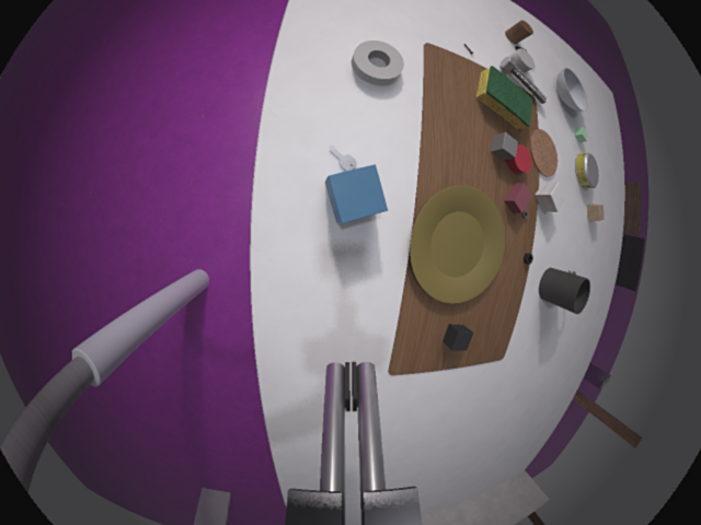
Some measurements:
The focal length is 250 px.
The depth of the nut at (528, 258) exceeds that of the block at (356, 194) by 12.3 cm.
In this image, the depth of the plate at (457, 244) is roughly 33.8 cm.
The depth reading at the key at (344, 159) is 29.1 cm.
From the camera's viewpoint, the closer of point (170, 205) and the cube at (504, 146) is the cube at (504, 146).
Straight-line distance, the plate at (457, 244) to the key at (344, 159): 19.9 cm.
